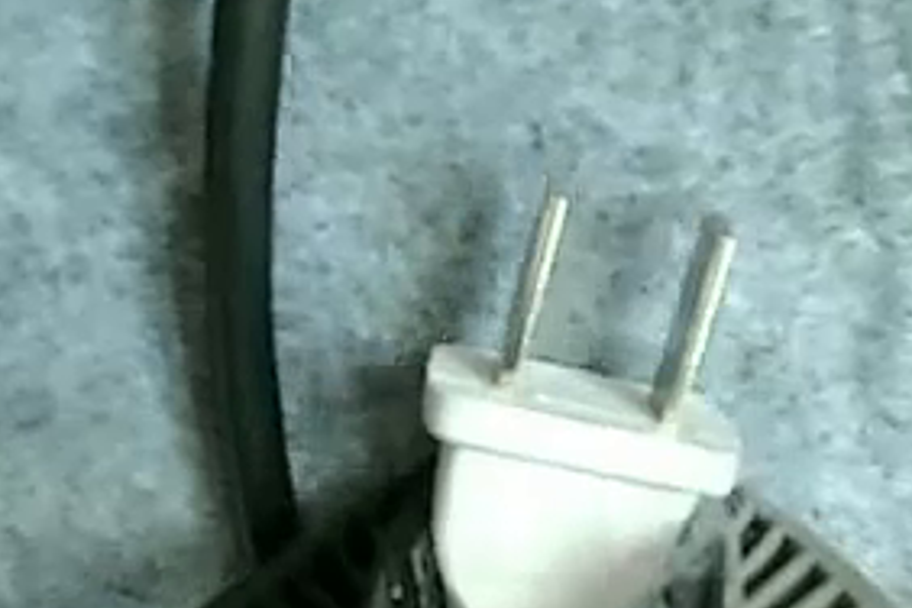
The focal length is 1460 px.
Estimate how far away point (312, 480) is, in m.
0.138
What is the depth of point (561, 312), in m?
0.135
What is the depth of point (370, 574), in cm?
11.2
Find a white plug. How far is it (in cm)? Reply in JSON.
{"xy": [574, 473], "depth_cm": 11.3}
